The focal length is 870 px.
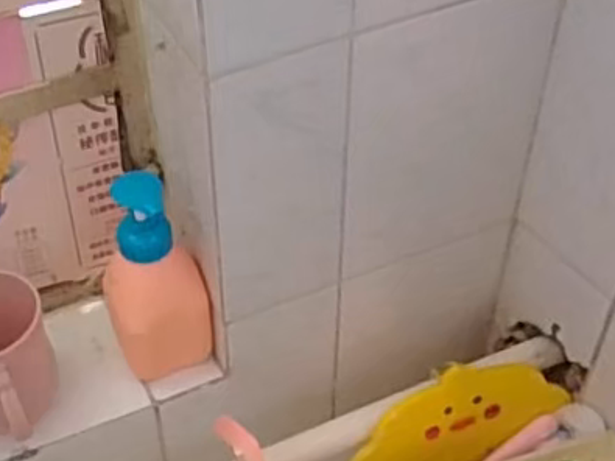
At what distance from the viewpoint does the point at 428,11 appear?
1.737 ft

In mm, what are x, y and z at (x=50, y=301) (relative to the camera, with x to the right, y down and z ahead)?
(-206, 57, 682)

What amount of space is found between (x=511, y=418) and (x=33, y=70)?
0.43 meters

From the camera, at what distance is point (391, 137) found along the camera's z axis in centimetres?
58.2

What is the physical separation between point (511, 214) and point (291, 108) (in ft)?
0.78

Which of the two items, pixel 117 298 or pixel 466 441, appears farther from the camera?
pixel 466 441

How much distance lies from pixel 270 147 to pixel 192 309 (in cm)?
14.4

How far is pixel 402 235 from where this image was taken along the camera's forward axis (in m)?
0.66

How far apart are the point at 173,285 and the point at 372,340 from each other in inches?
7.44

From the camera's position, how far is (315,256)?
0.61 meters

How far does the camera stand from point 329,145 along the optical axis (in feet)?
1.83

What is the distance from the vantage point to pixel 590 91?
1.913ft

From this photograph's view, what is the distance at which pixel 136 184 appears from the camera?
1.799 ft

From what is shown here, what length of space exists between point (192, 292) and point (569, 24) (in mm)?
294

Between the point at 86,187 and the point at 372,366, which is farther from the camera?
the point at 372,366

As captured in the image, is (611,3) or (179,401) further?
(179,401)

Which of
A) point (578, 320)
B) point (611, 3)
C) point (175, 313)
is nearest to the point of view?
point (611, 3)

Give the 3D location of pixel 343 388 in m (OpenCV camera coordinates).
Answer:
(0.028, 0.130, 0.725)

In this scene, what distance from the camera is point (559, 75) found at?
0.60m

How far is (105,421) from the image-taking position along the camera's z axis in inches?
24.28

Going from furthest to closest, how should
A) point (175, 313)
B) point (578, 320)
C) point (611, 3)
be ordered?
1. point (578, 320)
2. point (175, 313)
3. point (611, 3)

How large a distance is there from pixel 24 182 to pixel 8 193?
1.4cm

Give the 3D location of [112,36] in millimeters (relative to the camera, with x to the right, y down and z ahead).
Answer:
(-130, -130, 580)
